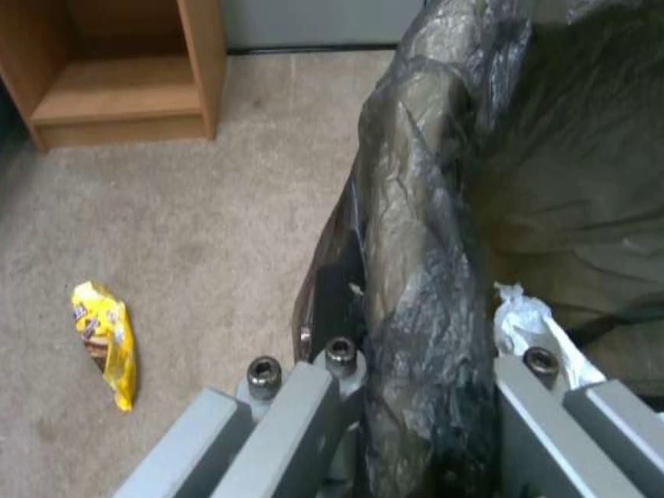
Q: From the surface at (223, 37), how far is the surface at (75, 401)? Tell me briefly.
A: I'd say 77.9 centimeters.
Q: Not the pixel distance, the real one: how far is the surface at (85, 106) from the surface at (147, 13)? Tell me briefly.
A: Close to 28.9 centimeters.
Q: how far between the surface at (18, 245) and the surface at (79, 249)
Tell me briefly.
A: Looks like 12.4 centimeters.
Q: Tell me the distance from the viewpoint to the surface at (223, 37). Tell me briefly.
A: Close to 102.8 centimeters.
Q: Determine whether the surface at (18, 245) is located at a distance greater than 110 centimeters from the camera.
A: no
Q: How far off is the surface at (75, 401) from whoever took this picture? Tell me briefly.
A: That's 54.5 centimeters.
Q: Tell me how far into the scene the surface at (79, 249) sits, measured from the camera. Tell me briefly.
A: Estimated at 70.1 centimeters.
